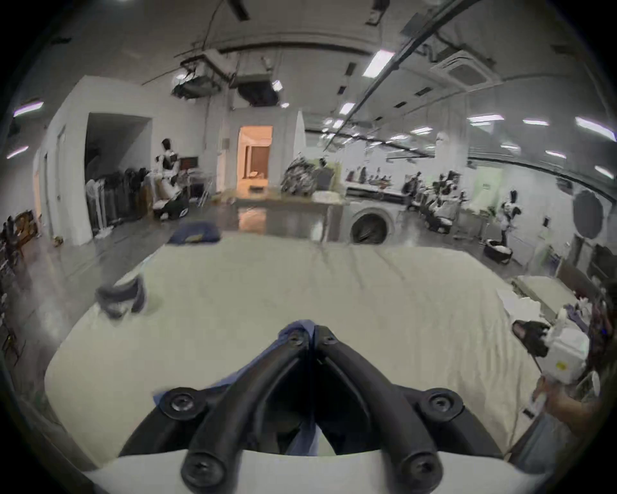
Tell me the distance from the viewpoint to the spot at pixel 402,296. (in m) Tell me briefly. Close to 0.60 metres.
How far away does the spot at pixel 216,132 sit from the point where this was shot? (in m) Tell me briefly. About 4.53 metres.
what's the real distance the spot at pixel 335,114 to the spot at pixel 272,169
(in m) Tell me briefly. It comes to 3.81 metres.
